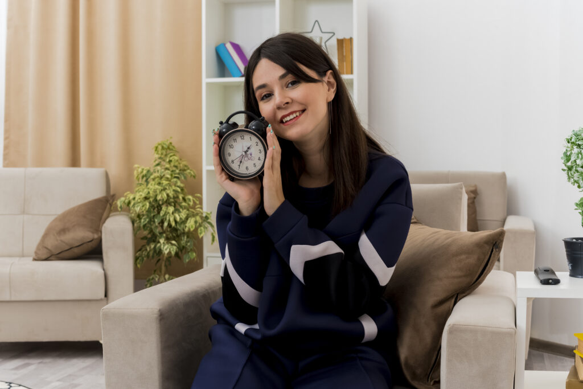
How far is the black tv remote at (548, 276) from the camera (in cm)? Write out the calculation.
Opposite edges: (534, 269), (559, 283)
Physical size ≈ 7.4 cm
Apparent size = √((559 − 534)² + (283 − 269)²) = 29 px
Focal length ≈ 540 px
Depth = focal length × physical size ÷ apparent size = 540 × 7.4 ÷ 29 = 137.8 cm
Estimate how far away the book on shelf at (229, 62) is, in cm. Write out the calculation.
Opposite edges: (218, 44), (238, 77)
Physical size ≈ 23.4 cm
Apparent size = √((238 − 218)² + (77 − 44)²) = 39 px
Depth = focal length × physical size ÷ apparent size = 540 × 23.4 ÷ 39 = 324.0 cm
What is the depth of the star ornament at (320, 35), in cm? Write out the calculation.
Opposite edges: (301, 32), (328, 51)
Physical size ≈ 20.8 cm
Apparent size = √((328 − 301)² + (51 − 32)²) = 33 px
Depth = focal length × physical size ÷ apparent size = 540 × 20.8 ÷ 33 = 340.4 cm
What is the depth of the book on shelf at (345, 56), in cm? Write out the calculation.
Opposite edges: (344, 37), (345, 74)
Physical size ≈ 21.6 cm
Apparent size = √((345 − 344)² + (74 − 37)²) = 37 px
Depth = focal length × physical size ÷ apparent size = 540 × 21.6 ÷ 37 = 315.2 cm
